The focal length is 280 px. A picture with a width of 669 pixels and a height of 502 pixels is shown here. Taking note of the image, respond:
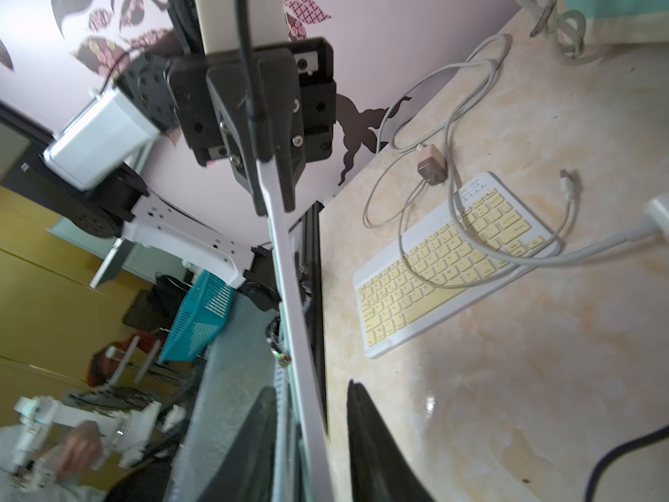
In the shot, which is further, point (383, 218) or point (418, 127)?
point (418, 127)

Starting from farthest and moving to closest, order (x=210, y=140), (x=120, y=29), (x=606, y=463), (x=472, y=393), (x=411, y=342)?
(x=120, y=29)
(x=411, y=342)
(x=472, y=393)
(x=606, y=463)
(x=210, y=140)

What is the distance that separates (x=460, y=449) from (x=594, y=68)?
42.1cm

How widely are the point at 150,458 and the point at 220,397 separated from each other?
1.300 feet

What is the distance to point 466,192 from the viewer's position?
15.82 inches

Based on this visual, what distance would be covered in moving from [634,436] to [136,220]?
535 millimetres

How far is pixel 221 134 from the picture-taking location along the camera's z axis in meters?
0.17

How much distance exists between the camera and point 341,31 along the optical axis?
0.55 m

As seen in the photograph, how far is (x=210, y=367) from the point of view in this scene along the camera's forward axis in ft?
2.65

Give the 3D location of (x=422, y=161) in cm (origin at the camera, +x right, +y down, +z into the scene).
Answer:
(13.2, -12.9, 44.3)

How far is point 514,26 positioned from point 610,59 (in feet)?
0.73

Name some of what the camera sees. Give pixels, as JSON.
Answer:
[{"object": "plug", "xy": [259, 144]}]

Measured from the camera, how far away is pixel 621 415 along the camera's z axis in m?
0.21

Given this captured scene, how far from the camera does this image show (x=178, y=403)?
2.762ft

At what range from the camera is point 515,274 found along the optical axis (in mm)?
305

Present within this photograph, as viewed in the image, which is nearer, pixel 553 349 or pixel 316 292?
pixel 553 349

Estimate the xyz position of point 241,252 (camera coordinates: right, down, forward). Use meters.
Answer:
(-0.164, 0.001, 0.475)

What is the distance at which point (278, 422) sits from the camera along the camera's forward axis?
46.7 cm
